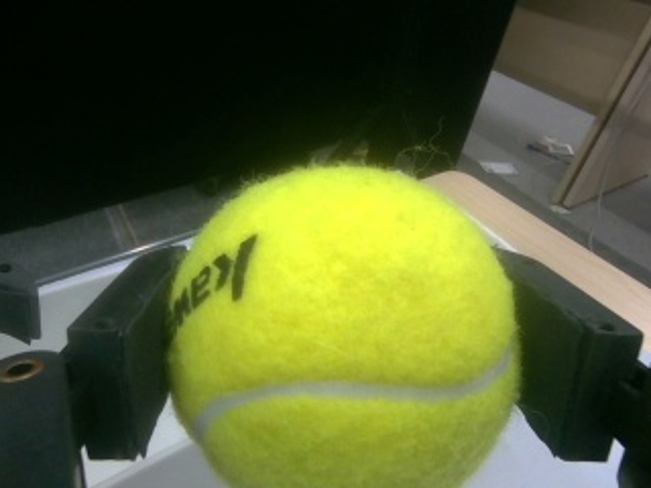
**Question:** Let me know the depth of point (479, 403). Measure in millimetres. Tell me briefly.
**Answer:** Roughly 63 millimetres from the viewpoint.

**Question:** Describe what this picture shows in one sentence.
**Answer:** A fuzzy tennis ball sits between the two jaws of a gripper, above a pale surface, with a dark panel and an office-like floor behind it.

**Question:** Between point (627, 430) and the tennis ball @ (340, 330), how far is it (millimetres)? Tell me briefly.
**Answer:** About 48 millimetres.

**Question:** What's the distance to the tennis ball @ (340, 330) from the camera position (millimetres)? Tell me briefly.
**Answer:** Estimated at 52 millimetres.

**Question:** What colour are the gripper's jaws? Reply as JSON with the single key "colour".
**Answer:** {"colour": "black"}

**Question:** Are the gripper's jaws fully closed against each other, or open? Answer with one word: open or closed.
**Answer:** Open

